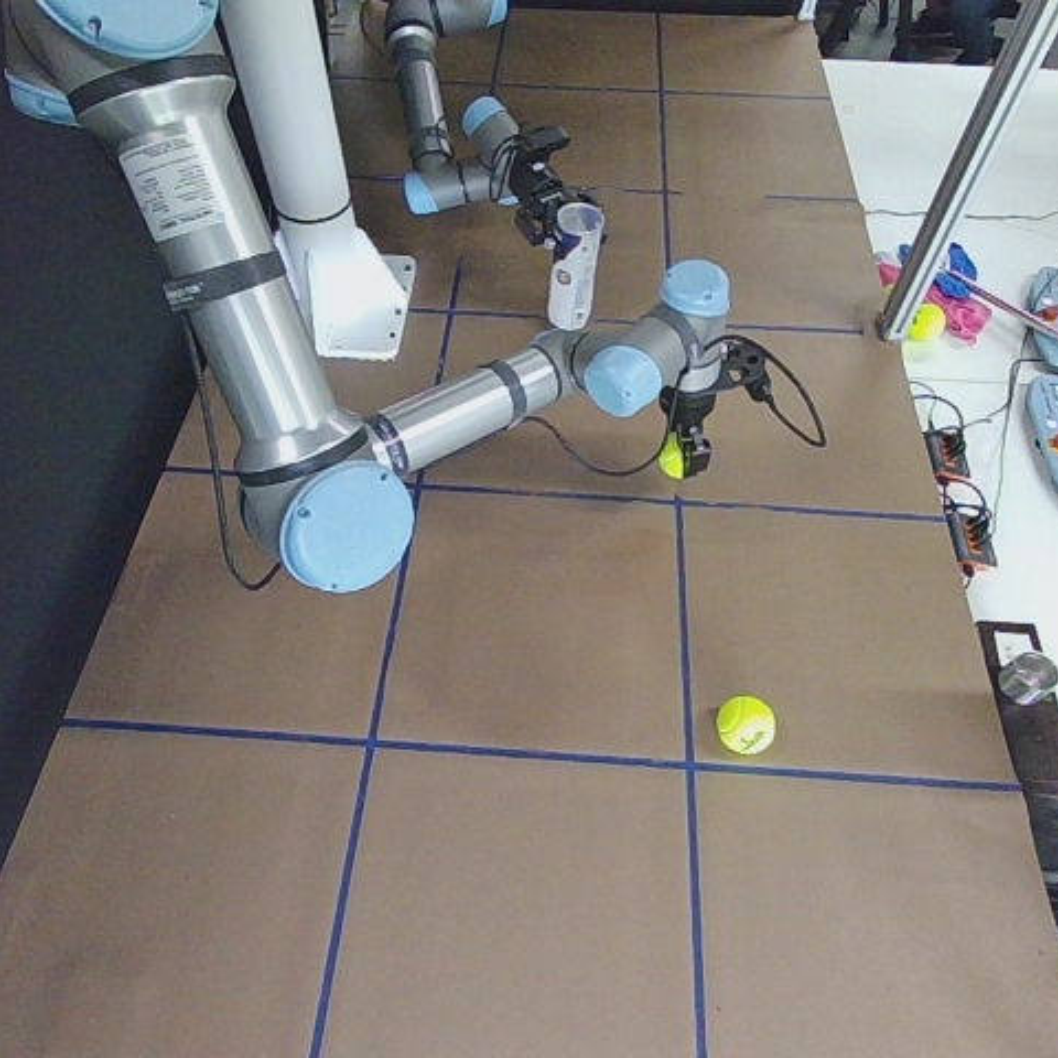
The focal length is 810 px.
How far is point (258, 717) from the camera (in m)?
1.044
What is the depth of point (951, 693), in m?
1.062
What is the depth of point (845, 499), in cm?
124.8
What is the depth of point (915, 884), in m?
0.931
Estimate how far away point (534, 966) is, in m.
0.884
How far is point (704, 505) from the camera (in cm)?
123.8
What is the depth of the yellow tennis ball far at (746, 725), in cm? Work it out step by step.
Edges: (717, 725), (774, 725)
Physical size ≈ 6.7 cm
Apparent size = 774 - 717 = 57 px
Depth = focal length · physical size / apparent size = 810 · 6.7 / 57 = 95.2 cm
